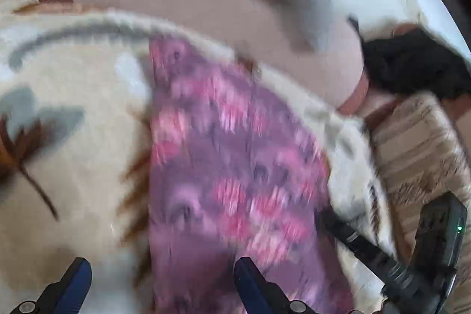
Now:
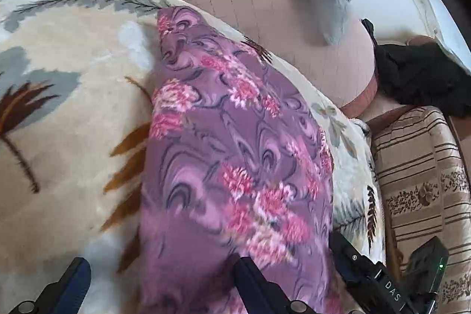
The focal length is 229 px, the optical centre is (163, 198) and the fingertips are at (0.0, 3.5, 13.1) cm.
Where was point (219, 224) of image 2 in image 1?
[217, 235]
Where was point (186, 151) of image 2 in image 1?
[183, 174]
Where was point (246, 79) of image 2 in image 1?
[234, 101]
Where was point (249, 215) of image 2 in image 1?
[246, 224]
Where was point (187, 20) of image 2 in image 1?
[177, 52]
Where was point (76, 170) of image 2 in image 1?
[89, 196]
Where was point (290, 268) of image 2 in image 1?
[291, 266]
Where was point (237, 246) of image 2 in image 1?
[237, 252]
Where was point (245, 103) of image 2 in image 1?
[233, 126]
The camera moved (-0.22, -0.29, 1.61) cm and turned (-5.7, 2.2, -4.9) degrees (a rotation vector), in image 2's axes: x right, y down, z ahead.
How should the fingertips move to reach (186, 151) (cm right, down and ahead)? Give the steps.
Match in image 1: (183, 174)
Lens distortion: small
Corrected for the turn = (183, 174) rotated by (5.7, -2.2, 4.9) degrees = (177, 152)
Disparity in x = 177 − 186 = -9 px, too small to triangulate
Depth by eye ≈ 11.8 cm
Right of the camera = (x − centre x) × depth / focal length = (186 − 163) × 11.8 / 229 = 1.2 cm
Down from the camera = (y − centre y) × depth / focal length = (151 − 198) × 11.8 / 229 = -2.4 cm
From the fingertips = (right, down, depth) − fingertips = (1.2, -2.4, 11.8) − (0.0, 3.5, 13.1) = (1.2, -5.9, -1.3) cm
Is that point where the fingertips would close? no
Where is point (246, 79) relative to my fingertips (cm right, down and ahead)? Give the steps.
Match in image 1: (234, 101)
Lens distortion: too large to triangulate
Depth by eye ≈ 14.8 cm
Right of the camera ≈ 6.2 cm
Down from the camera ≈ -9.1 cm
From the fingertips = (right, down, depth) − fingertips = (6.2, -9.1, 14.8) − (0.0, 3.5, 13.1) = (6.2, -12.6, 1.7) cm
Is that point where the fingertips would close? no
